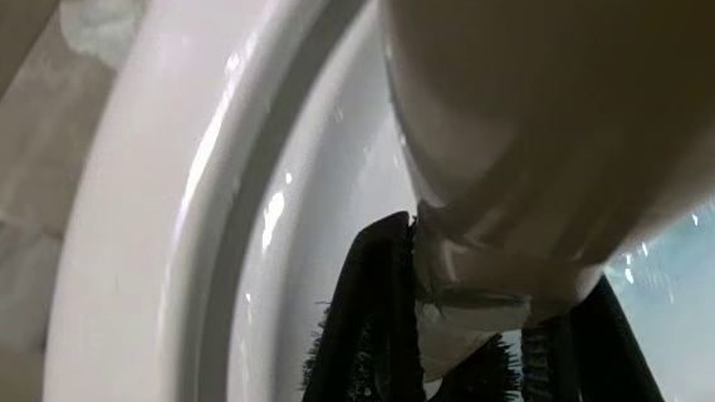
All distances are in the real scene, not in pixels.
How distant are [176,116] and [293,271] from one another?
0.09 metres

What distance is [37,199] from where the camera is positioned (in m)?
0.71

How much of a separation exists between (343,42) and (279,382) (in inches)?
5.31

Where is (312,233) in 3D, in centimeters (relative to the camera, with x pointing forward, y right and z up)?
(33.4, -1.8, -1.4)

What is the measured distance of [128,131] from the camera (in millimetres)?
259

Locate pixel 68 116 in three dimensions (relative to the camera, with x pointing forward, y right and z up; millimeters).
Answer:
(716, -248, 71)

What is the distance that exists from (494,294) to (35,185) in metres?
0.68

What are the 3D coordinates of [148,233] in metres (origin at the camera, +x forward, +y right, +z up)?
(0.254, -0.065, -0.011)

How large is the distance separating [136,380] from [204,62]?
0.10 m

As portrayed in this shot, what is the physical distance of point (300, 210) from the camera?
0.33 meters

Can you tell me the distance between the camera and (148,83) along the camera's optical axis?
260mm

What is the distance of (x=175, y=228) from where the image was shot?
0.830 ft

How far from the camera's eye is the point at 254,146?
0.28 meters

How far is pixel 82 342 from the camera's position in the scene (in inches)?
9.94

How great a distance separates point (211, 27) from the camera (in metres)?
0.26

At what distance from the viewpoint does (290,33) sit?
267 millimetres
